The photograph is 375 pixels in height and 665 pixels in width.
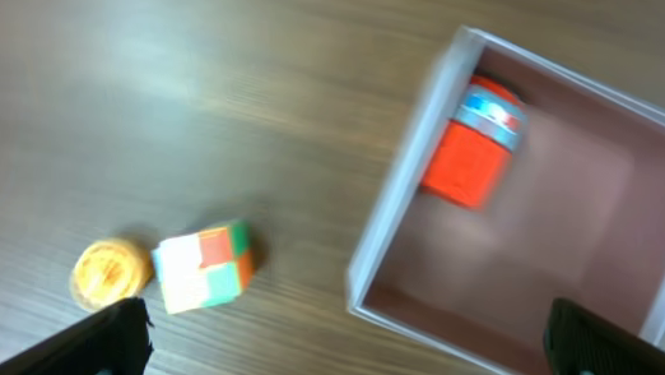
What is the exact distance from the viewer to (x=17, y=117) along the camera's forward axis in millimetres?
346

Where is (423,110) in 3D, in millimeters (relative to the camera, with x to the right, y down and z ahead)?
(76, -64, 338)

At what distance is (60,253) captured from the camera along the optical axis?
35.1cm

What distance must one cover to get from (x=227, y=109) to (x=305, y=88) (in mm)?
66

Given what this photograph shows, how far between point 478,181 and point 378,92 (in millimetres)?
114

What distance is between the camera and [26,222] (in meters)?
0.350

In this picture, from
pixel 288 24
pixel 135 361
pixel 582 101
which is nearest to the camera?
pixel 135 361

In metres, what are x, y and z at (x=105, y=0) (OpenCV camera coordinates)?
(-0.187, -0.154, 0.340)

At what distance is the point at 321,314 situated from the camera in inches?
13.77

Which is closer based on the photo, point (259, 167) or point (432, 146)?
point (432, 146)

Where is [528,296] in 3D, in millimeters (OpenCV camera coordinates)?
(165, 92, 344)

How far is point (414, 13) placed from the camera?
1.097 feet

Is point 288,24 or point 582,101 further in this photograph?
point 288,24

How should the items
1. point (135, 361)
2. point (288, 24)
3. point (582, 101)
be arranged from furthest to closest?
1. point (288, 24)
2. point (582, 101)
3. point (135, 361)

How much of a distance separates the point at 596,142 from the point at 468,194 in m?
0.144

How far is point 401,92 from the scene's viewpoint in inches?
13.30

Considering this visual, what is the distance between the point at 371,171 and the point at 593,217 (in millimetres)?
191

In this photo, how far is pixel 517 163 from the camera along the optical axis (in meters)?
0.338

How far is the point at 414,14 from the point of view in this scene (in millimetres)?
334

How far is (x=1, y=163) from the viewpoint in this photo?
34.8 centimetres

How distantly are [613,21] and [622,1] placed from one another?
0.018 metres

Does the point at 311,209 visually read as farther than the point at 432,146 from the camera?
Yes

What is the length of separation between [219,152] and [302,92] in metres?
0.084
